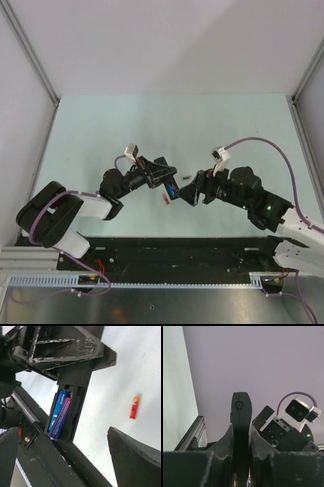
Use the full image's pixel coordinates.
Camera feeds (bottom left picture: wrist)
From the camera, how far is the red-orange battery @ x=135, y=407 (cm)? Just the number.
33.4
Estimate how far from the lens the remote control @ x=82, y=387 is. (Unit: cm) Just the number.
16.9
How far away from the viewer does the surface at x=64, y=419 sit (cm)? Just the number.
16.9
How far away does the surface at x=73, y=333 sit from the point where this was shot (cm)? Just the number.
17.3
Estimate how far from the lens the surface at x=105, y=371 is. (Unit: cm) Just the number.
40.4
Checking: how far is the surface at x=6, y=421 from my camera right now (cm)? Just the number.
46.5
